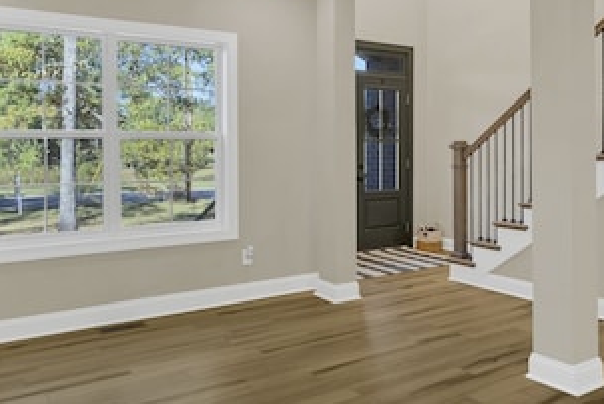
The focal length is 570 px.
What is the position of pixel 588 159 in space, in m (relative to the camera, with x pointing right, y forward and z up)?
(1.52, 3.11, 0.24)

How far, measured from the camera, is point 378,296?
5.03 meters

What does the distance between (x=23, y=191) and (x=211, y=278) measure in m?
1.58

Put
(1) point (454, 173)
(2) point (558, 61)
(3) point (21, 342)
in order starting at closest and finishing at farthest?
(2) point (558, 61) → (3) point (21, 342) → (1) point (454, 173)

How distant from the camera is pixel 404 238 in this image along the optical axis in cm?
741

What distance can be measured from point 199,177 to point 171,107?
0.62m

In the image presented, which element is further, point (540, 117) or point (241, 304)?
point (241, 304)

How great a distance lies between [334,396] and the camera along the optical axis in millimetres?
3039

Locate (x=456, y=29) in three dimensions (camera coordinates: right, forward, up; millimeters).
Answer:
(1888, 6932, 2151)

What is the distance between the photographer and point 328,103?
4802 mm

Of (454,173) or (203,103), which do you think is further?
(454,173)

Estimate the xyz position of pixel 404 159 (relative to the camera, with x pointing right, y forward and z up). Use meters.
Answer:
(1.29, 7.34, 0.57)

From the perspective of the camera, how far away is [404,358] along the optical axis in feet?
11.8

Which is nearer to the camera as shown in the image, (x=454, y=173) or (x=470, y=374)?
(x=470, y=374)

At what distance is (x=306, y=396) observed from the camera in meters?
3.03

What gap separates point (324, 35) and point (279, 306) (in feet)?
7.59

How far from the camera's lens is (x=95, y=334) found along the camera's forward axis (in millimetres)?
3911

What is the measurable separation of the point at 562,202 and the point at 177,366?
2.34m

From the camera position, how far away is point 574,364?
315 centimetres

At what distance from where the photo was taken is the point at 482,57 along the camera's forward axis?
6.65m

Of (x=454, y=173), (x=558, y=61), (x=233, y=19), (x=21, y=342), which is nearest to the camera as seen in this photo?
(x=558, y=61)

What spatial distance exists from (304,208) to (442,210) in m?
2.84

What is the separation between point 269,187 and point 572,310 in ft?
8.21
